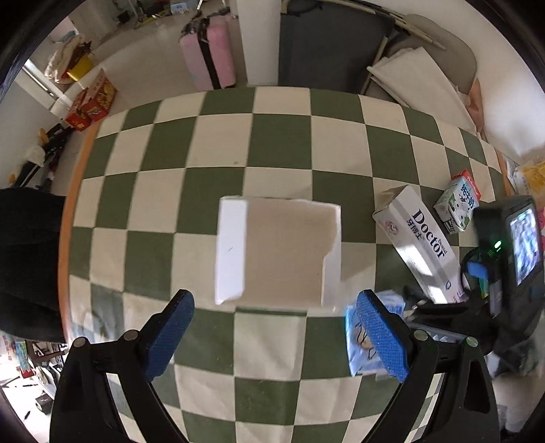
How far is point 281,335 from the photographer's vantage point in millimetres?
205

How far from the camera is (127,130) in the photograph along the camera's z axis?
0.247 meters

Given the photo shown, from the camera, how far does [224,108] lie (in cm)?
24.9

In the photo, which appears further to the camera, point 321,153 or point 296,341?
point 321,153

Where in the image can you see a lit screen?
[521,245]

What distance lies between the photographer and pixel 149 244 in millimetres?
220

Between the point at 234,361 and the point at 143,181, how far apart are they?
0.251m

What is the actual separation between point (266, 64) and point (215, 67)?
286 millimetres

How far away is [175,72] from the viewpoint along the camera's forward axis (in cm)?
115.3

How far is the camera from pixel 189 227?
22.3cm

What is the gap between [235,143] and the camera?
0.784 ft

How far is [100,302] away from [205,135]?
276mm

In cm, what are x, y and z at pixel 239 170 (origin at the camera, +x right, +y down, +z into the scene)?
(-4.0, -7.1, 23.3)

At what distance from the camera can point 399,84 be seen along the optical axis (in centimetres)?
50.2

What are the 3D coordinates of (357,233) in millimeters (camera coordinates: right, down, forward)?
(94, 2, 222)

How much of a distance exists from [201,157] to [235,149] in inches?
1.72

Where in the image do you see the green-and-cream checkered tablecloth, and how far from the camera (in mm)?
[279,136], 240 mm

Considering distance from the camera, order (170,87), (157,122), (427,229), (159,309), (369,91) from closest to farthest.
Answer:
(427,229) < (159,309) < (157,122) < (369,91) < (170,87)

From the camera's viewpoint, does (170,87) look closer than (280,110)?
No
